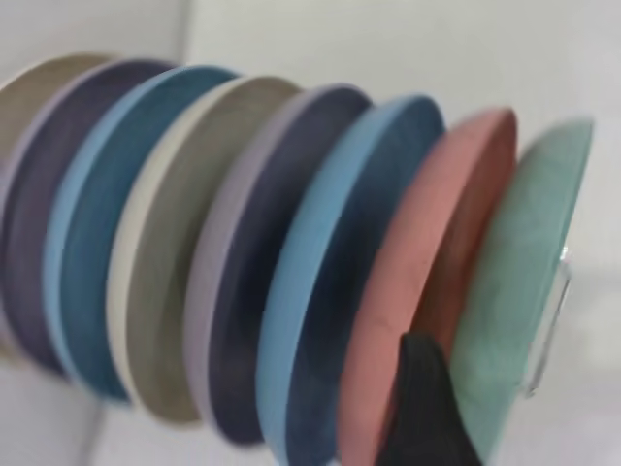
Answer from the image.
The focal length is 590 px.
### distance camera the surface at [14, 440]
49.9 centimeters or so.

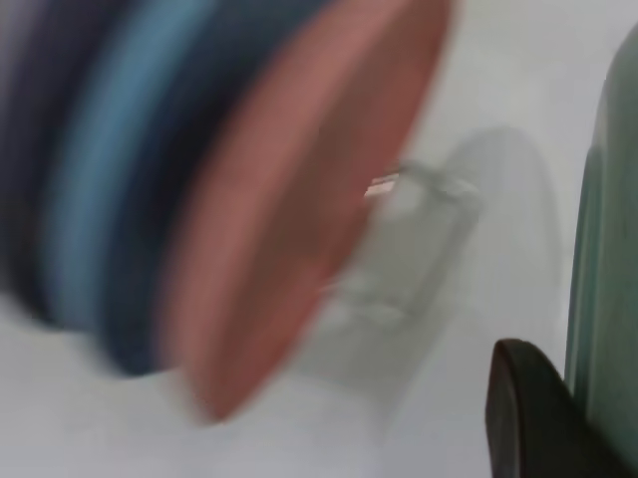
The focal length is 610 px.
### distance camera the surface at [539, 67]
29.8 centimeters or so.

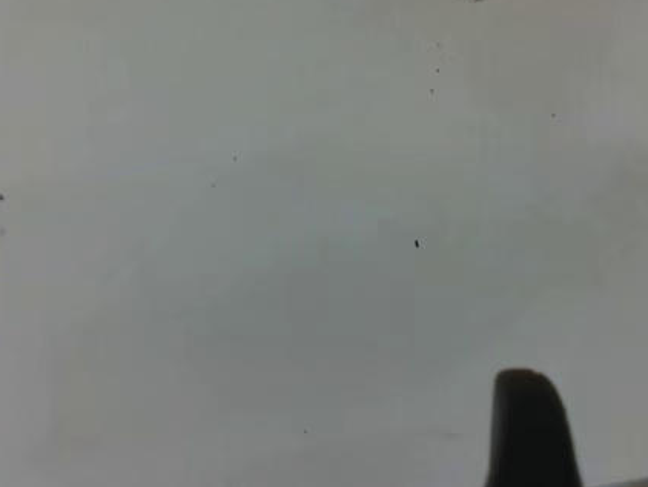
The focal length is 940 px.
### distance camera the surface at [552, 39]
48.4 centimeters or so.

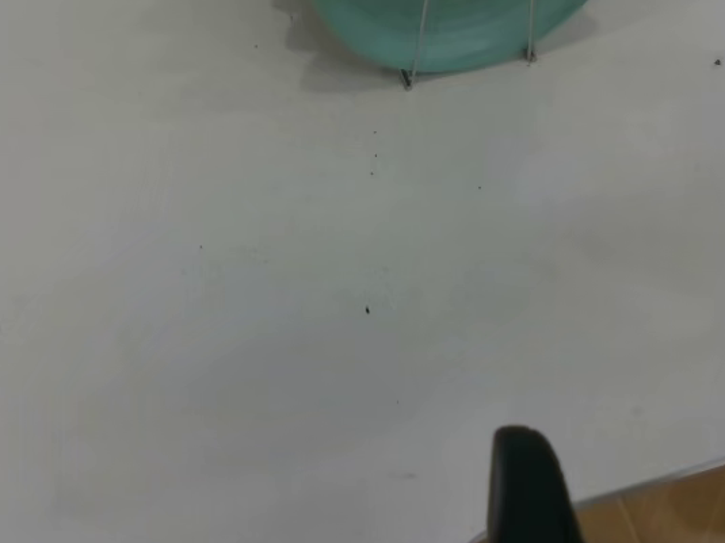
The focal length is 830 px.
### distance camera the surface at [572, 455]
39.0 centimeters or so.

